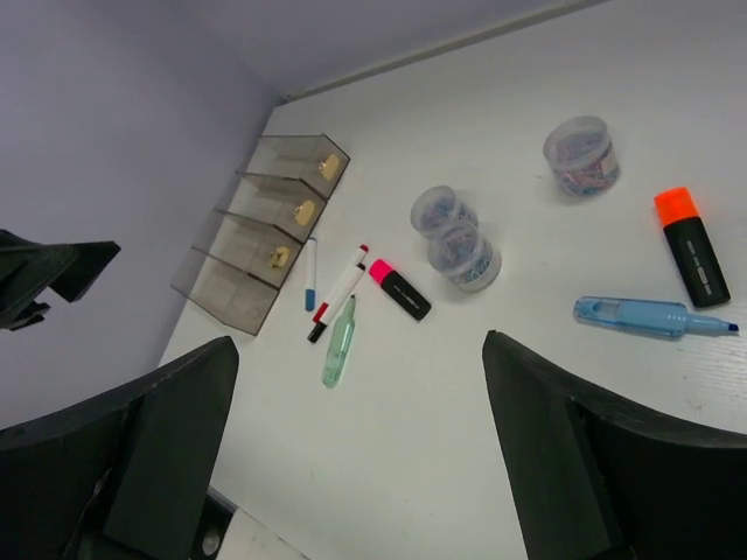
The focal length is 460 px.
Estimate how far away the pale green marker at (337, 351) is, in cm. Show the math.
Real size ≈ 11.9 cm
Edge pixels: (328, 388), (352, 295)
Size in the image = sqrt((352 - 328)^2 + (388 - 295)^2) = 96 px
Distance from the camera = focal length * real size / size in the image = 460 * 11.9 / 96 = 57.0 cm
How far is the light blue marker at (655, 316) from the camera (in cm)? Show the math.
Real size ≈ 2.7 cm
Edge pixels: (654, 335), (657, 301)
Size in the image = sqrt((657 - 654)^2 + (335 - 301)^2) = 34 px
Distance from the camera = focal length * real size / size in the image = 460 * 2.7 / 34 = 36.5 cm
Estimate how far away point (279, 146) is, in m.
0.81
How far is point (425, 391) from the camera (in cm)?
47.4
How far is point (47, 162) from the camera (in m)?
0.72
